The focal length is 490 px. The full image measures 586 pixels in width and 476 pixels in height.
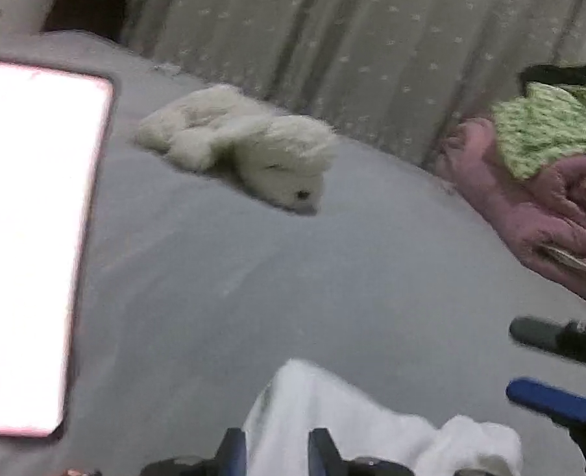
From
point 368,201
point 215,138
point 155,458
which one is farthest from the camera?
point 368,201

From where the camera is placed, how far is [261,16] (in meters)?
2.215

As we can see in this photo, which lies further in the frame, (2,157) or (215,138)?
(215,138)

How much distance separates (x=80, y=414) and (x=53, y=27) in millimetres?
2381

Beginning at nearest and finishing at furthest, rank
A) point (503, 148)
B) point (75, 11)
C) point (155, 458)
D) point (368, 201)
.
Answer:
point (155, 458), point (368, 201), point (503, 148), point (75, 11)

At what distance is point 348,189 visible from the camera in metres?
0.840

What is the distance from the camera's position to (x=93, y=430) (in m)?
0.195

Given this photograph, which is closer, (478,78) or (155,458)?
(155,458)

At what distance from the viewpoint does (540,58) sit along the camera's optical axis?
7.088ft

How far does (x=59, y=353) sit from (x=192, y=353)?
4.07 inches

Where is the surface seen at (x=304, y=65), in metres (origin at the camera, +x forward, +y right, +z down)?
(2.263, 0.060, -0.843)

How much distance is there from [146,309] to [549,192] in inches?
36.77

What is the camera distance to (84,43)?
138.9 cm

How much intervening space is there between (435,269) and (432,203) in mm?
470

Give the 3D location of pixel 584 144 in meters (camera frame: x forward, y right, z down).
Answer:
(0.945, 0.652, -0.237)

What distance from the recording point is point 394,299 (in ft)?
1.558

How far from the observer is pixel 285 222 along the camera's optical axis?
0.549 metres

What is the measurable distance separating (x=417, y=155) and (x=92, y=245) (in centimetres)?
223.0

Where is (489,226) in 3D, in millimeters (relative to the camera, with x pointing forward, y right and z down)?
(1143, 487, -43)

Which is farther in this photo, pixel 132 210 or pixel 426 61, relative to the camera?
pixel 426 61

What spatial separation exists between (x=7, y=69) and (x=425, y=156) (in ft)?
7.818

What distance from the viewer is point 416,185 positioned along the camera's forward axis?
3.889ft

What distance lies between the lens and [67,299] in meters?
0.184
